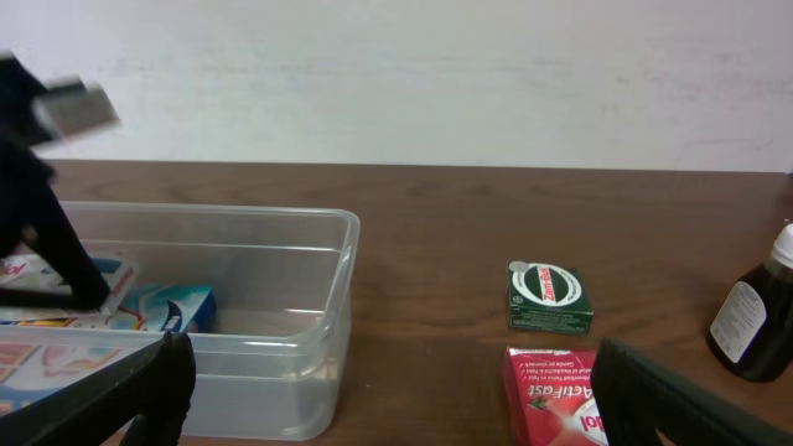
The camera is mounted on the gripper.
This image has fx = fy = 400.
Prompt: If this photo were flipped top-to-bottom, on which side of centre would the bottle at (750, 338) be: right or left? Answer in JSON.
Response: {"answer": "right"}

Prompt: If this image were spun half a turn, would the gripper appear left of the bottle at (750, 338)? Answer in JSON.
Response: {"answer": "no"}

